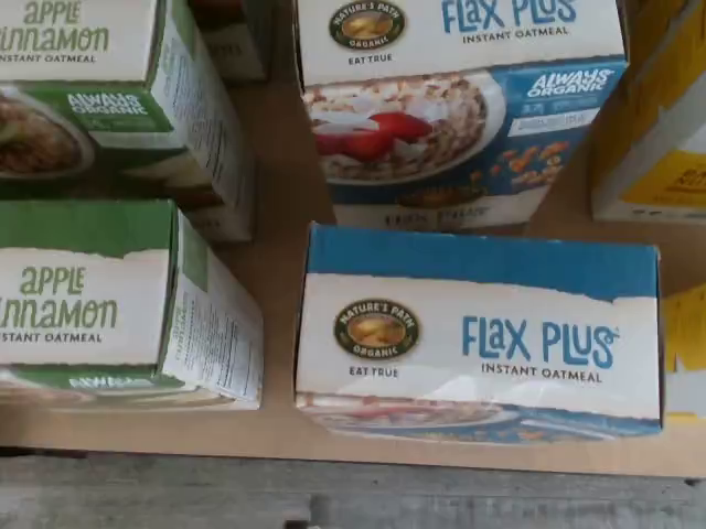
| depth at the point at 655,259 (mm) | 235 |
| farther target (the point at 441,501, the point at 325,152) | point at 441,501 |
| distance from the point at 325,152 to the point at 441,501 (mm) | 293 |
| camera range to the point at 82,309 (mm) | 234 |
| depth of the point at 421,270 (mm) | 232 |
